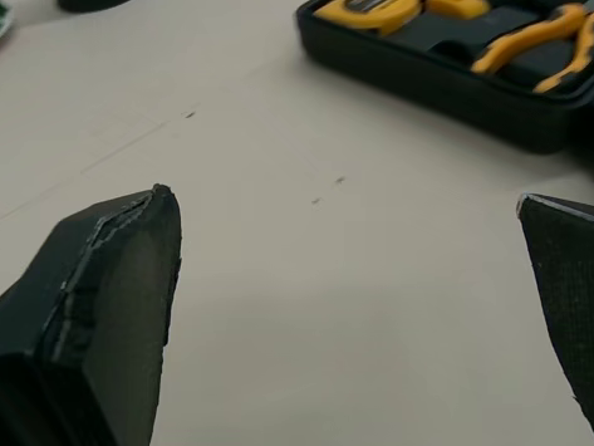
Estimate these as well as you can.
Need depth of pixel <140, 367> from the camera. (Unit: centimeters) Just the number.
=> 7.2
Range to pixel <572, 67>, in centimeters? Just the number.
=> 25.0
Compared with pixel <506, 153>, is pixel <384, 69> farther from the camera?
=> yes
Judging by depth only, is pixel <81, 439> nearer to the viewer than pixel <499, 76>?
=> yes
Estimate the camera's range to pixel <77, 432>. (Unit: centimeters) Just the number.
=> 6.1
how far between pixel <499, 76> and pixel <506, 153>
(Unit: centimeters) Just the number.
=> 4.8
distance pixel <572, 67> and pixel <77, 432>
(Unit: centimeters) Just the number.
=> 27.6
